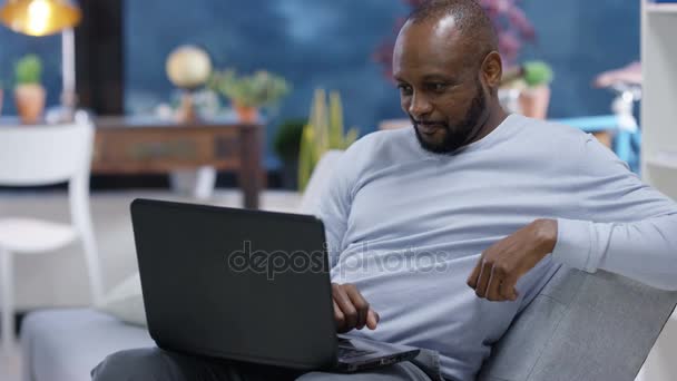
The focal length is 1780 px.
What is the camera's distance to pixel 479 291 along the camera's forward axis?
2714 mm

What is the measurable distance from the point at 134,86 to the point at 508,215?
292 inches

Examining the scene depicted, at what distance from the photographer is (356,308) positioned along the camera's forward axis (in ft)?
9.02

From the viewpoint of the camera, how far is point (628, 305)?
2.94 m

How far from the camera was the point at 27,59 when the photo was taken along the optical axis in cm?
889

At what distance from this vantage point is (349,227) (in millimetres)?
3243

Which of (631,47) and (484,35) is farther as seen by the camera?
(631,47)

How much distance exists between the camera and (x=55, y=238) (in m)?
6.82

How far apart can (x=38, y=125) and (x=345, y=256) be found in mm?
4736

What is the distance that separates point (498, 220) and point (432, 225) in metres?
0.13

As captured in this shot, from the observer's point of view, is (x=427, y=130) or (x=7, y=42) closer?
(x=427, y=130)

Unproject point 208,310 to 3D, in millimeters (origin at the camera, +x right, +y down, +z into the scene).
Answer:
(-200, 184, 2733)

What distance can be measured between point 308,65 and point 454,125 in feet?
25.0

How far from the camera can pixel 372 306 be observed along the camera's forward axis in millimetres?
3039

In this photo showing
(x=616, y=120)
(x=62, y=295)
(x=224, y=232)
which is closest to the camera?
(x=224, y=232)

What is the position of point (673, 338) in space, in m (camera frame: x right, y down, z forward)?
(0.77, 0.34, 4.06)

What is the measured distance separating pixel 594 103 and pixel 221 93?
2.21 metres

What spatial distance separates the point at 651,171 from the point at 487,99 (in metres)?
1.25

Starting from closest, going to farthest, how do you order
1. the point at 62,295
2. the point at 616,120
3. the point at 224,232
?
the point at 224,232 < the point at 62,295 < the point at 616,120

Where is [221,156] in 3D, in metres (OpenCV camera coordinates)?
(-0.55, -0.16, 8.37)

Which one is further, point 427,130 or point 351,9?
point 351,9

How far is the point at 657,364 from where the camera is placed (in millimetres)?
4121

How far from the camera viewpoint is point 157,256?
280cm
